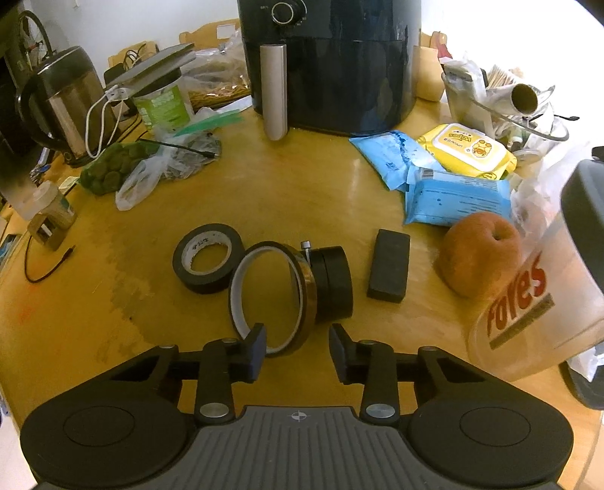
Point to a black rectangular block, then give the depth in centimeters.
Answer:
(388, 270), 23.5 centimeters

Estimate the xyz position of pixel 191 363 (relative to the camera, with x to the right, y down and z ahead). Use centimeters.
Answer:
(-3.5, 3.4, 8.5)

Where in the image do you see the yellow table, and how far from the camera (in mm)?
(302, 189), 325 mm

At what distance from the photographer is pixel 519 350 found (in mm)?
137

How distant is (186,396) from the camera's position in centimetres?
19.6

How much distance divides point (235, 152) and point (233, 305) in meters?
0.248

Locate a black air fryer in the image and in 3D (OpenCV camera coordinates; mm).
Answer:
(332, 64), at (42, -248, 291)

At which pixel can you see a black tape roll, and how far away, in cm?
(207, 263), 27.7 cm

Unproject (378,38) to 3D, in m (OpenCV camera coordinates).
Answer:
(0.097, -0.272, 0.254)

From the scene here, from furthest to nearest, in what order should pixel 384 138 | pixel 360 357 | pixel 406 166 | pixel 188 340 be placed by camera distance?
pixel 384 138 > pixel 406 166 > pixel 188 340 > pixel 360 357

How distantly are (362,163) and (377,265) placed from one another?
0.167 m

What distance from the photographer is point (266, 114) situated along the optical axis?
320 mm

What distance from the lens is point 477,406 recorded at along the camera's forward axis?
0.050 metres

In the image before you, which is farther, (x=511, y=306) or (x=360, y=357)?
(x=511, y=306)

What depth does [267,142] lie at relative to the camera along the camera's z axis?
1.276ft

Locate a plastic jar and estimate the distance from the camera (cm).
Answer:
[535,298], 11.5 cm

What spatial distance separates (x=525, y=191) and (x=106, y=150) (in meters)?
0.599

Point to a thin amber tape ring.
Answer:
(268, 298)

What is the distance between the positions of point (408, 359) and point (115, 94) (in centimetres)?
48.3

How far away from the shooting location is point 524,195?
237mm

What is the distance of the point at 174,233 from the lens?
0.305m

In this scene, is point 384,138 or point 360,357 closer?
point 360,357

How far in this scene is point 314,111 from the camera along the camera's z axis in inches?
14.16
